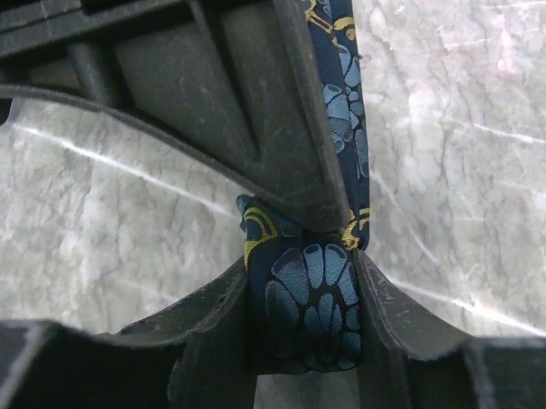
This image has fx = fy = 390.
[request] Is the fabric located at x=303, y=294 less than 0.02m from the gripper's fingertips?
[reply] No.
